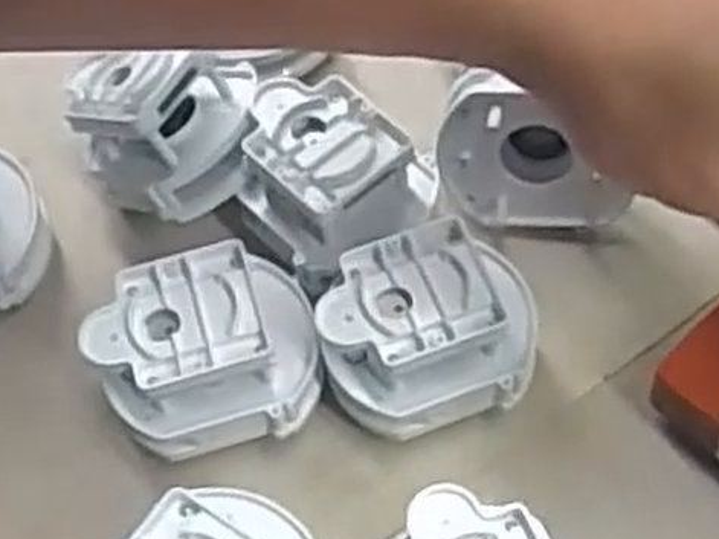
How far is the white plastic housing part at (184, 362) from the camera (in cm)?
38.8
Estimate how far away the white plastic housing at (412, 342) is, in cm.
39.5
